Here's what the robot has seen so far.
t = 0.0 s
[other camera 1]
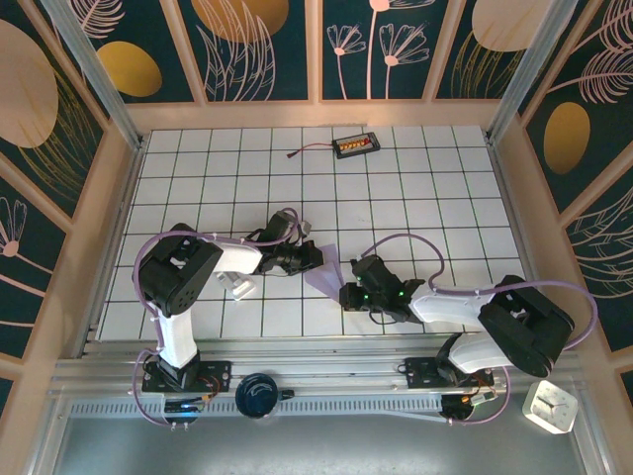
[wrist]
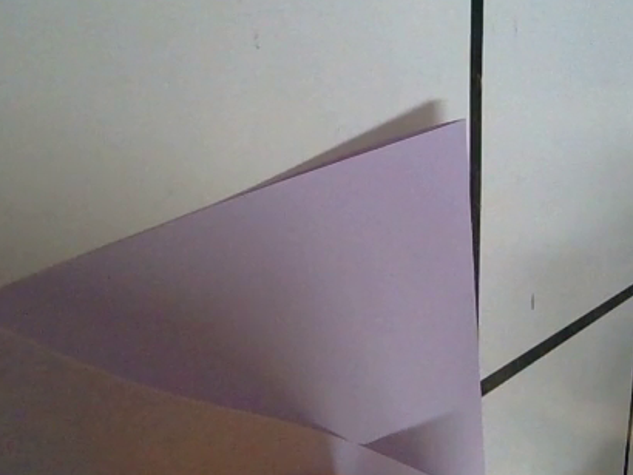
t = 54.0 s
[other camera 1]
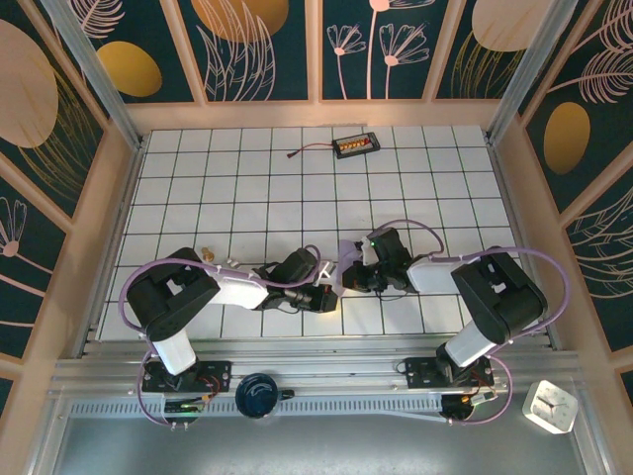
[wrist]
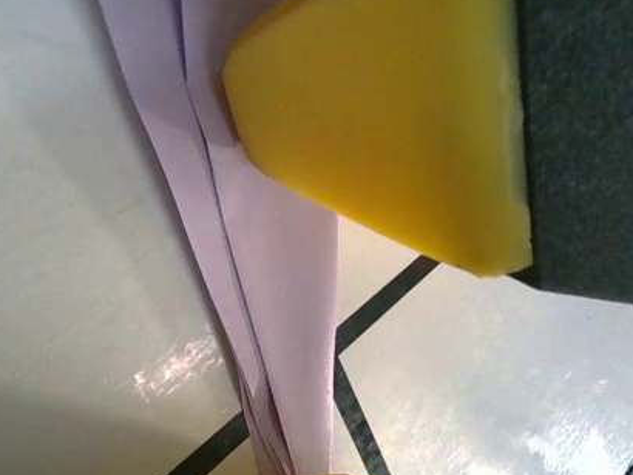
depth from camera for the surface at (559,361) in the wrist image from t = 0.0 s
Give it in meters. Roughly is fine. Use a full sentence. Looking through the camera, the surface at (559,361) in the wrist image from t = 0.0 s is about 0.15 meters away.
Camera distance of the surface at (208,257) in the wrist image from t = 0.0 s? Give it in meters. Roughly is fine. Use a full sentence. The depth of the surface at (208,257) in the wrist image from t = 0.0 s is 0.07 meters.
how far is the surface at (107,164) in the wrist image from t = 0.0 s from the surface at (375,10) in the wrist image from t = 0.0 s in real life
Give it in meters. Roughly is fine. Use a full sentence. The 3D distance between the surface at (375,10) in the wrist image from t = 0.0 s and the surface at (107,164) in the wrist image from t = 0.0 s comes to 0.05 meters.
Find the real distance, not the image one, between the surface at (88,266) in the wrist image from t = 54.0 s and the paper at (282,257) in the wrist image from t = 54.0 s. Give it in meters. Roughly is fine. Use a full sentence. The distance from the surface at (88,266) in the wrist image from t = 54.0 s to the paper at (282,257) in the wrist image from t = 54.0 s is 0.03 meters.
